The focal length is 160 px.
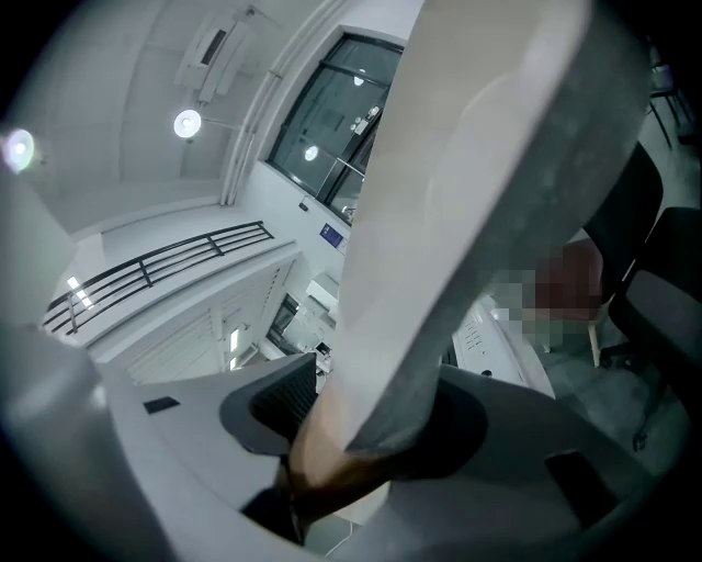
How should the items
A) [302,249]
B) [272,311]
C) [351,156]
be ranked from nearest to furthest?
[351,156], [302,249], [272,311]

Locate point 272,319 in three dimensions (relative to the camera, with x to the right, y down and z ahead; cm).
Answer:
(-265.8, 145.7, 518.9)

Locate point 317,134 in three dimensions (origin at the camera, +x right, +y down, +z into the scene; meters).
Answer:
(-0.649, -2.687, 2.556)

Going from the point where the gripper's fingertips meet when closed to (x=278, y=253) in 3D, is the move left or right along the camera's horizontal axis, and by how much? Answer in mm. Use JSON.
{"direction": "left", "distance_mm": 1412}

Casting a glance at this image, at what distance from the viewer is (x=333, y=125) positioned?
7.834ft

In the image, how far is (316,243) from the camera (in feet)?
10.493

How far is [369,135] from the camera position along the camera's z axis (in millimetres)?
2219

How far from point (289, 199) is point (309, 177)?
0.606 meters

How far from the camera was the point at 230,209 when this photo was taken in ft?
11.038

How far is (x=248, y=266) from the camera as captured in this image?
2465mm

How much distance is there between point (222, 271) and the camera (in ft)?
6.953

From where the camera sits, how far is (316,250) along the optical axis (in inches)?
128.65

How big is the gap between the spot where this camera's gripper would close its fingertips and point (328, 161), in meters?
3.437

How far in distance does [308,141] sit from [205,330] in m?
4.236

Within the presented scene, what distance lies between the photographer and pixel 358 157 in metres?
2.456

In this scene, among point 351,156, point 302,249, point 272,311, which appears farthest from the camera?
point 272,311

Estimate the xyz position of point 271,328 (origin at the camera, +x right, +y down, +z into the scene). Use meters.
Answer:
(-3.020, 1.962, 5.761)

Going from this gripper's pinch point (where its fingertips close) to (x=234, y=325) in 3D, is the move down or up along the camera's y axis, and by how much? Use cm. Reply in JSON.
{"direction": "down", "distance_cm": 115.6}

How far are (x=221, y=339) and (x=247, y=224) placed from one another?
111.20 inches

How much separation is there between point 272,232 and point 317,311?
206.7 centimetres

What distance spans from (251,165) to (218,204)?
124.4 centimetres

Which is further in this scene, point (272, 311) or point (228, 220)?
point (272, 311)

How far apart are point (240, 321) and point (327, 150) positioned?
4.340 m

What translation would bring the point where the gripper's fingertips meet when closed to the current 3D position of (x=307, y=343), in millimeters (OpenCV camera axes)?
(-1360, 2004, 4759)

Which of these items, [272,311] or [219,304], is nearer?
[219,304]

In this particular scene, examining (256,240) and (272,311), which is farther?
(272,311)

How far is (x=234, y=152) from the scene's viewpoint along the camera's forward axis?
252.4cm
